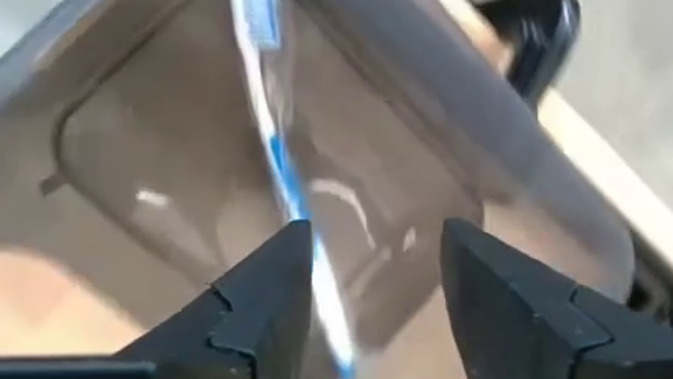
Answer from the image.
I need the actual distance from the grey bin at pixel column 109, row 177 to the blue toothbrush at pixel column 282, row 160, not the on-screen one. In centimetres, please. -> Estimated: 7.0 centimetres.
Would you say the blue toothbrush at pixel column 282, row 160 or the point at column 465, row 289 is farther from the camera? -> The farther one is the blue toothbrush at pixel column 282, row 160.
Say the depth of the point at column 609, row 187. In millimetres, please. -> I'd say 274 millimetres.
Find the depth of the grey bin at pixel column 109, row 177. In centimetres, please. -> Depth: 21.6 centimetres.
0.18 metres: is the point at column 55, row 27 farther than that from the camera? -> No
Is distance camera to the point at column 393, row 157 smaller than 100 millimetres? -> No
